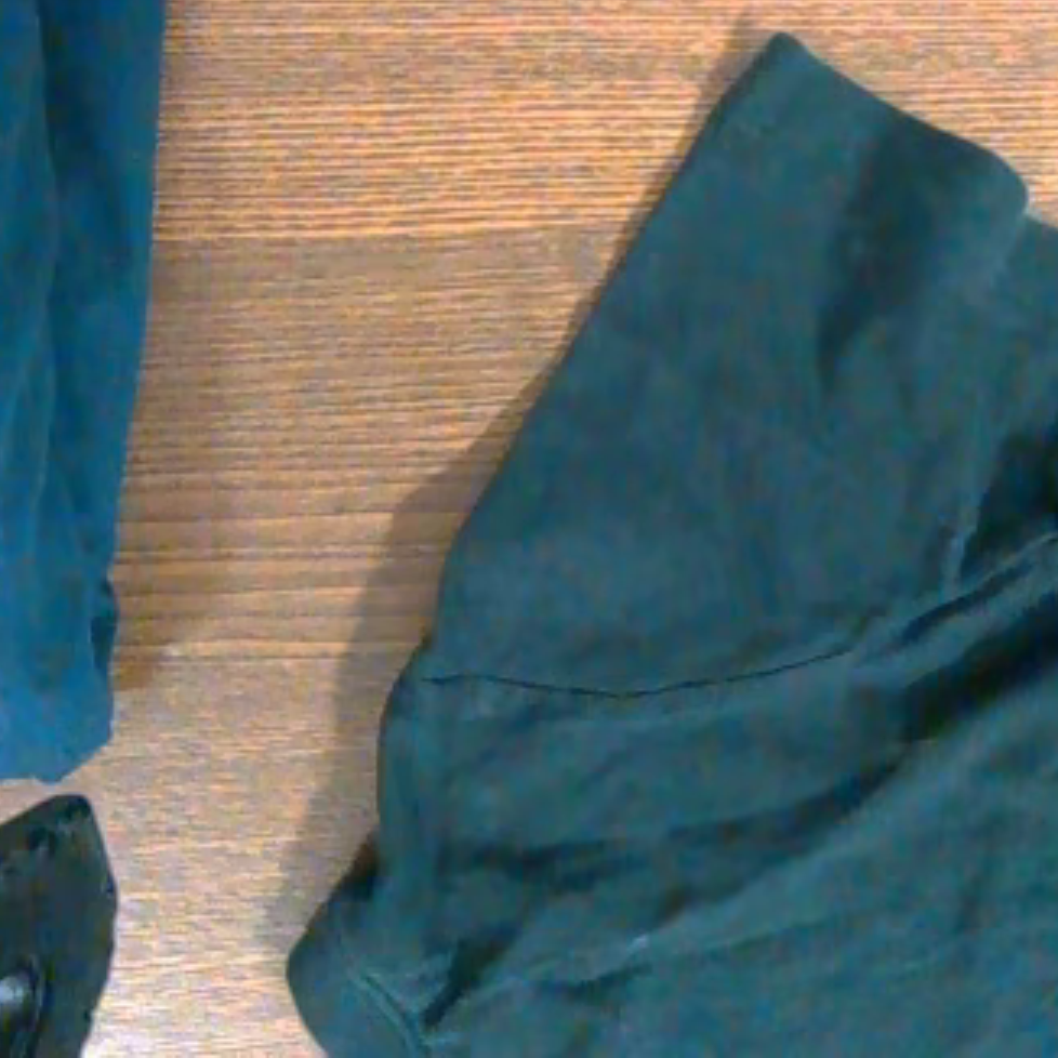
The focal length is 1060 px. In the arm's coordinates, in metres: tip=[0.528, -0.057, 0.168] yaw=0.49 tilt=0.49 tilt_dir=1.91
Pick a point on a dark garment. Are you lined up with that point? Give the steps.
Dark garment: at (825, 670)
Spot straight below the gripper: (569, 628)
Offset right in the image ≈ 0.065 m
Offset up in the image ≈ -0.010 m
Image right, in the arm's axes = (cos(yaw), sin(yaw)) = (cos(0.49), sin(0.49)) = (0.882, 0.471)
Image up, in the arm's axes = (-sin(yaw), cos(yaw)) = (-0.471, 0.882)
Move = offset right × image right + offset up × image up = 0.065 × (0.882, 0.471) + (-0.010) × (-0.471, 0.882) = (0.062, 0.022) m
Target = tip + move = (0.528, -0.057) + (0.062, 0.022) = (0.590, -0.035) m
Length of the move = √(0.062² + 0.022²) = 0.066 m
Lined up (within 0.02 m)? 0.066 ≥ 0.02, so no
